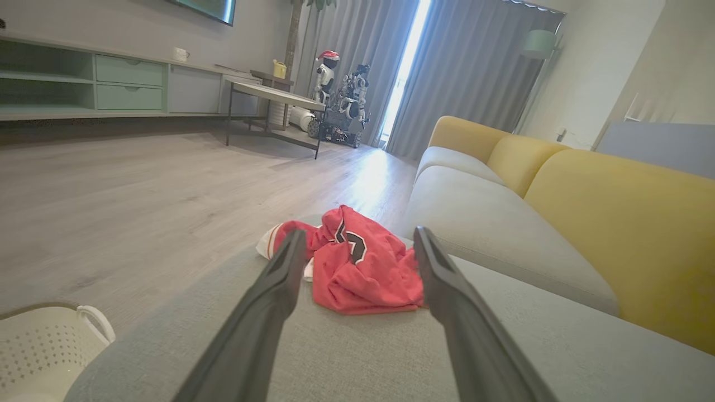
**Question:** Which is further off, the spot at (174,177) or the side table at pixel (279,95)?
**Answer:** the side table at pixel (279,95)

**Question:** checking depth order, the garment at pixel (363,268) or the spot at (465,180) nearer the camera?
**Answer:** the garment at pixel (363,268)

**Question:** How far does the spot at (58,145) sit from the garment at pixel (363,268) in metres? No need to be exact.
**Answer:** roughly 1.9 metres

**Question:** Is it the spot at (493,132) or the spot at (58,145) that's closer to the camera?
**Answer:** the spot at (58,145)

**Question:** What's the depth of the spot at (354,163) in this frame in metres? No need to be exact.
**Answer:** roughly 2.7 metres

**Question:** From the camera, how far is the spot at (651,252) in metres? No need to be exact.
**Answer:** roughly 0.7 metres

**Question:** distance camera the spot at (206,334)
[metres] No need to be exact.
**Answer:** roughly 0.3 metres

